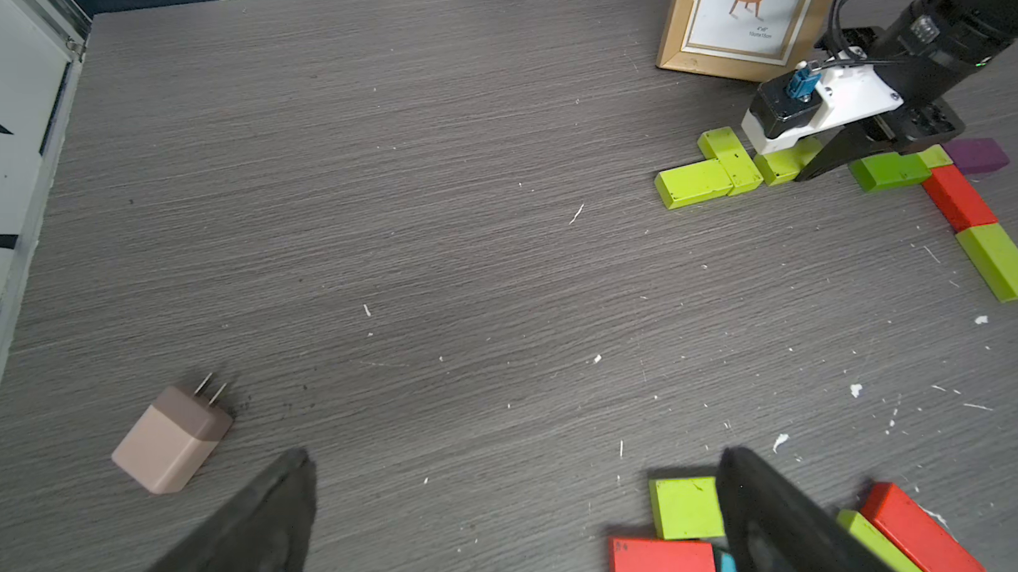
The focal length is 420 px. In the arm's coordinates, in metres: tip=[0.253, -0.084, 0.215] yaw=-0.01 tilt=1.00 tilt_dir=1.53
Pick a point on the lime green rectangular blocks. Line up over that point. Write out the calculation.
Lime green rectangular blocks: pixel (731, 163)
Where the gripper would land: (496, 491)
Gap right in the image ~ 0.204 m
Gap up in the image ~ 0.237 m
Image right, in the arm's axes = (cos(yaw), sin(yaw)) = (cos(-0.01), sin(-0.01)) = (1.000, -0.010)
Image up, in the arm's axes = (-sin(yaw), cos(yaw)) = (0.010, 1.000)
Move = gap right * image right + gap up * image up = 0.204 * (1.000, -0.010) + 0.237 * (0.010, 1.000) = (0.206, 0.235) m
New position = tip + move = (0.253, -0.084) + (0.206, 0.235) = (0.459, 0.151) m
Distance to move = sqrt(0.206**2 + 0.235**2) = 0.313 m
Lined up already (within 0.02 m)? 0.313 >= 0.02, so no
